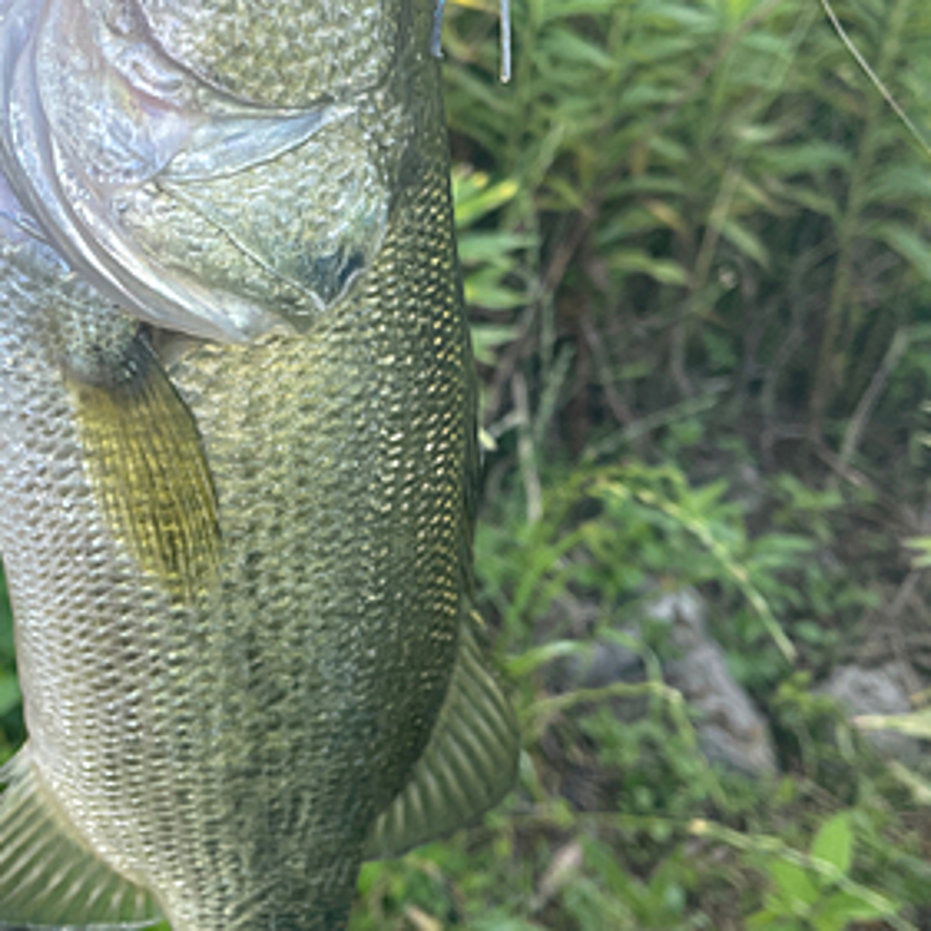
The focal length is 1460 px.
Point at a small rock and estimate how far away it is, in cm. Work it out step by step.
Position in the image: (723, 713)
Edges: (687, 654), (760, 780)
Span in pixels = sqrt((760 - 687)**2 + (780 - 654)**2) = 146 px
Physical span ~ 6.7 cm
Distance from the camera = focal length * physical span / span in pixels = 1460 * 6.7 / 146 = 67.0 cm
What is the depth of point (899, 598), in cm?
76.4
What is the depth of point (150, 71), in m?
0.280
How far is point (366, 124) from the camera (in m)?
0.294
